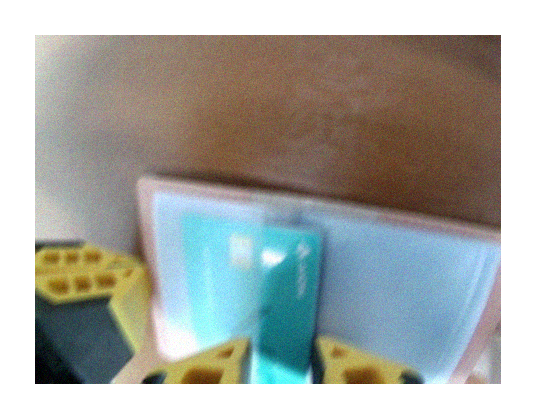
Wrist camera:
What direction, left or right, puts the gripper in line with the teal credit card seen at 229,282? Left.
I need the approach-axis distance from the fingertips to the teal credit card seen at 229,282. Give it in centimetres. 1.8 cm.
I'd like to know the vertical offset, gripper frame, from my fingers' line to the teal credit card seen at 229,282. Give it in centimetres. Up by 1.2 cm.
